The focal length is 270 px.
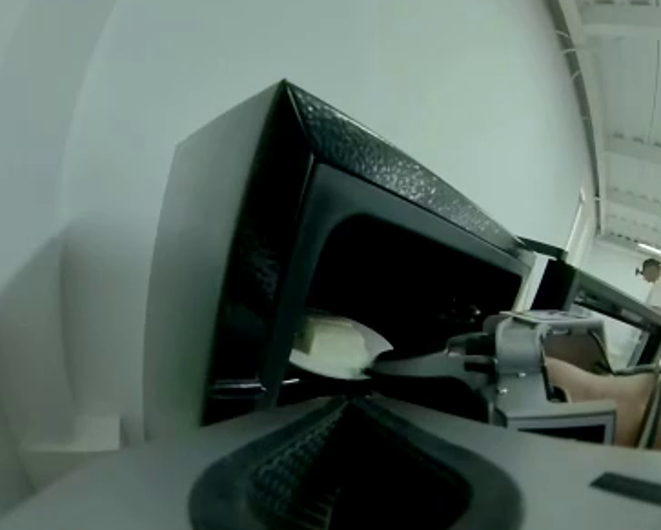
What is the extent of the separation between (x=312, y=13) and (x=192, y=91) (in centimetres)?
31.0

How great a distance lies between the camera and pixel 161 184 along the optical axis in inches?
17.40

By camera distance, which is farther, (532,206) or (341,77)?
(532,206)

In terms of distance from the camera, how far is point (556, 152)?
1488 mm

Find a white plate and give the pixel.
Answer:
(370, 345)

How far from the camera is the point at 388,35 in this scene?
1.898 ft

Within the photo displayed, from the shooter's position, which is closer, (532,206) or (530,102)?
(530,102)

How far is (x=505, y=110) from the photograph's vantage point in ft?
3.203

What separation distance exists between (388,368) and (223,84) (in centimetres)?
53.2

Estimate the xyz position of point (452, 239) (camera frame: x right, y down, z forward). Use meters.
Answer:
(0.078, -0.016, 0.165)

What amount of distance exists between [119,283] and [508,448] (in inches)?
23.44

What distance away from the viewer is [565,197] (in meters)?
1.891

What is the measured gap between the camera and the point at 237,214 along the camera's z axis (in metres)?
0.087

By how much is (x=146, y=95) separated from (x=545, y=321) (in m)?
0.602

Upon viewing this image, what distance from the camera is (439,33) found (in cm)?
66.2

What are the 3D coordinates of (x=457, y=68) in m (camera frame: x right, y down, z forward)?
(0.418, -0.665, 0.748)

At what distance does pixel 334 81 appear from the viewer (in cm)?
55.2

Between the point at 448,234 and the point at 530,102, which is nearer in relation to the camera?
the point at 448,234
